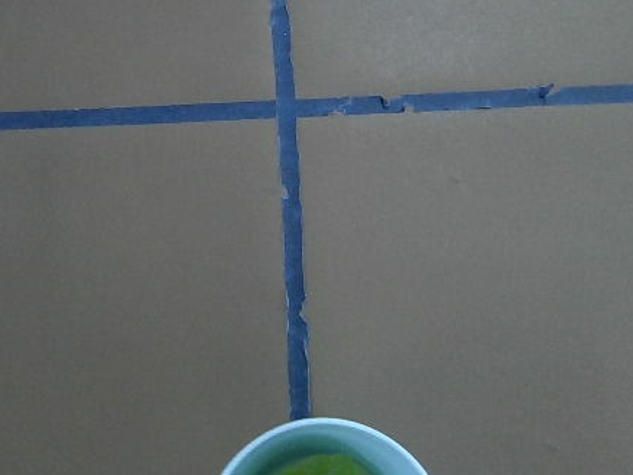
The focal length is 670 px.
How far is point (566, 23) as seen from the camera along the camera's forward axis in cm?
35.5

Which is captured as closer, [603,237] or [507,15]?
[603,237]

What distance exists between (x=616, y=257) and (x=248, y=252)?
17.0 cm

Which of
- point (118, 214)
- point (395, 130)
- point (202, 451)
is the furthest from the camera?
point (395, 130)

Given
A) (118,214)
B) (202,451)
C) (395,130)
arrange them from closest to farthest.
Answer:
(202,451), (118,214), (395,130)

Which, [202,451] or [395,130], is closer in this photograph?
[202,451]

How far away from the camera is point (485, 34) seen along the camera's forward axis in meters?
0.350

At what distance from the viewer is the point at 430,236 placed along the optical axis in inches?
12.61

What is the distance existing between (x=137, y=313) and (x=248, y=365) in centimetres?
5.6

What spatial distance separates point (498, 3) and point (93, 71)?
212 mm

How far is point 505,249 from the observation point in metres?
0.321

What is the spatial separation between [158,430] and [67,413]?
4.1cm

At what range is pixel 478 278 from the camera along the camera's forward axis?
317 mm

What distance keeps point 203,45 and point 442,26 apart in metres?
0.123

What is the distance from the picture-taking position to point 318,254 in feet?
1.030

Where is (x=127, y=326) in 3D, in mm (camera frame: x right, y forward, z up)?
(-86, 299, -40)

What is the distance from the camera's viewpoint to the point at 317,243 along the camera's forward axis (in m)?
0.315

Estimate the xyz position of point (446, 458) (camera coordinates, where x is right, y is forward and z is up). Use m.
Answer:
(0.055, 0.295, -0.094)

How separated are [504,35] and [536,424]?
7.51 inches

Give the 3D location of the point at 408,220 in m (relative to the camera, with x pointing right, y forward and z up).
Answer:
(0.043, 0.322, 0.008)

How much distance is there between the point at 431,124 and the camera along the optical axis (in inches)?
13.19

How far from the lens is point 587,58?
35.0 centimetres
